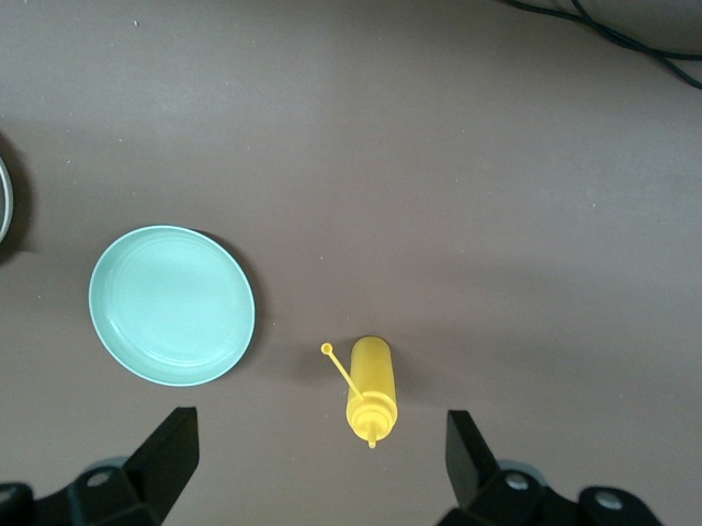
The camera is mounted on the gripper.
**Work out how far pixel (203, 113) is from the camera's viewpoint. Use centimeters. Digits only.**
47.1

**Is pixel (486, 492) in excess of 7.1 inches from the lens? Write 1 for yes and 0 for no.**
0

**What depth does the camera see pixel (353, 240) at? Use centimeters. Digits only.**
49.5

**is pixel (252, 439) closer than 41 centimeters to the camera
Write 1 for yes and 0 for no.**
0

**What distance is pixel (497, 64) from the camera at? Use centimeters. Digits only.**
44.7

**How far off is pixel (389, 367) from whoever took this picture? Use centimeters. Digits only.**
46.4

